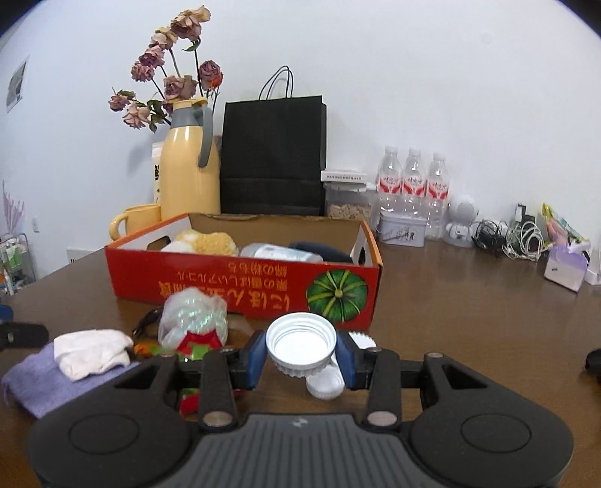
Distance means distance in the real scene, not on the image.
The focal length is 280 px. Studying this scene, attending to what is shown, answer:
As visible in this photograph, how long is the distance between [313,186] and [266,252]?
369 mm

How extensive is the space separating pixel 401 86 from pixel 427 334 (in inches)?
25.24

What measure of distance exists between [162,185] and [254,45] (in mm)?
495

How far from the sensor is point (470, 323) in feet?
0.948

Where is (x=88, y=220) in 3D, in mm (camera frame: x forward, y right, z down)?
(926, -914, -218)

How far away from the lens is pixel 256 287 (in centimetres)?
27.3

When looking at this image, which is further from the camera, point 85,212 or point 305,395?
point 85,212

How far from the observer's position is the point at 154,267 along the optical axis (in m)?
0.282

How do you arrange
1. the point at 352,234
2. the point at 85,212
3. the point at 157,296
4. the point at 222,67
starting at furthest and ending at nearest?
the point at 85,212
the point at 222,67
the point at 352,234
the point at 157,296

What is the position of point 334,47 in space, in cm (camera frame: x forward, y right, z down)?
(56.9, 8.8, -60.1)

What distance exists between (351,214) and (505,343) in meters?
0.430

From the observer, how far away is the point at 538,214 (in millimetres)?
583

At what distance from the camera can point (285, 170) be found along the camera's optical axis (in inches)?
24.13

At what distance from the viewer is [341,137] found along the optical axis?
26.11 inches

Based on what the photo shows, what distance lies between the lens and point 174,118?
496 mm

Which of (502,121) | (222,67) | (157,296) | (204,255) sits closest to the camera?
(204,255)

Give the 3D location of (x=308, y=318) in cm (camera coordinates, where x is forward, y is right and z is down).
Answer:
(15.3, 0.4, 2.6)

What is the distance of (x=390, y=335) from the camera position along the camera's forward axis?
0.271 metres

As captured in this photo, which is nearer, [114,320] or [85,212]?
[114,320]

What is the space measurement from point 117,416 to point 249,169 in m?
0.652

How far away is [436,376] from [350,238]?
0.407 m

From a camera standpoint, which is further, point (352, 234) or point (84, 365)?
point (352, 234)

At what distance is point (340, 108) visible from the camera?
0.635m
